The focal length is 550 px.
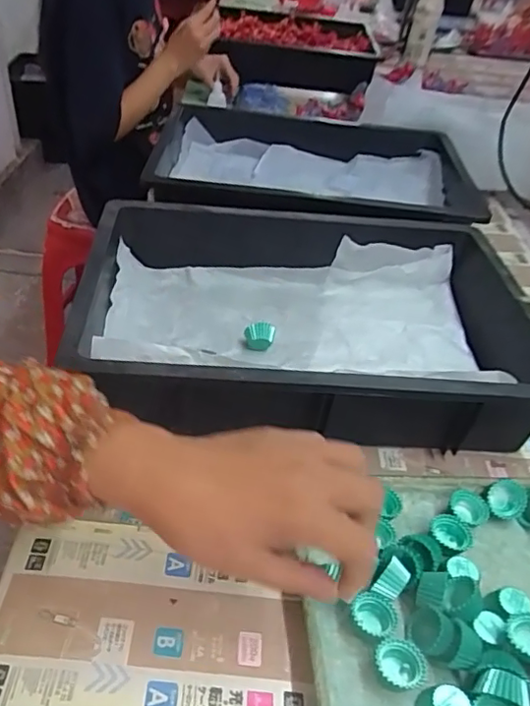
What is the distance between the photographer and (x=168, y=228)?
67.8cm

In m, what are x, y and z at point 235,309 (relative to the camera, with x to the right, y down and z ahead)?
(-0.037, -0.049, 0.669)

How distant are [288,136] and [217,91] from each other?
283 millimetres

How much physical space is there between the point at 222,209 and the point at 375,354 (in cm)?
24.8

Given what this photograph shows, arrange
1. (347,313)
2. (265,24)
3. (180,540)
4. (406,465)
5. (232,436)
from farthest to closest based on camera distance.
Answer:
(265,24) → (347,313) → (406,465) → (232,436) → (180,540)

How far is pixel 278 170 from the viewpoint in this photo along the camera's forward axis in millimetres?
1026

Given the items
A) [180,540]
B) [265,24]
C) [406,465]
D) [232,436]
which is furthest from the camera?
[265,24]

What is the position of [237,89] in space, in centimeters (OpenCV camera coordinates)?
(-7.1, -60.2, 137.5)

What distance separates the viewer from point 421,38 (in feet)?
5.79

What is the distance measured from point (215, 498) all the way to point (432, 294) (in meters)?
0.53

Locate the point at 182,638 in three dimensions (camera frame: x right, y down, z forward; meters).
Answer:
(-0.056, 0.194, 0.349)

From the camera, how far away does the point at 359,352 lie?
636mm

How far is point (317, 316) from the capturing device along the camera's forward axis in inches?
26.27

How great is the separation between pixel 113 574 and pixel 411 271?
1.705 feet

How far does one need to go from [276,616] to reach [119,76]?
103.9 cm

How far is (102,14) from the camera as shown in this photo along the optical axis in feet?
3.42

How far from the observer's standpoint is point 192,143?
1.00 m

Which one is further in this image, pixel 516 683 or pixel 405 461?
pixel 405 461

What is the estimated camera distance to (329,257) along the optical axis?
0.71m

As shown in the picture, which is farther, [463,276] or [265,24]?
[265,24]

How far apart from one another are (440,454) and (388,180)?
2.019 ft

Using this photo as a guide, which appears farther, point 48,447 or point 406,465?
point 406,465

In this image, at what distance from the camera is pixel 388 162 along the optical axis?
101.2cm
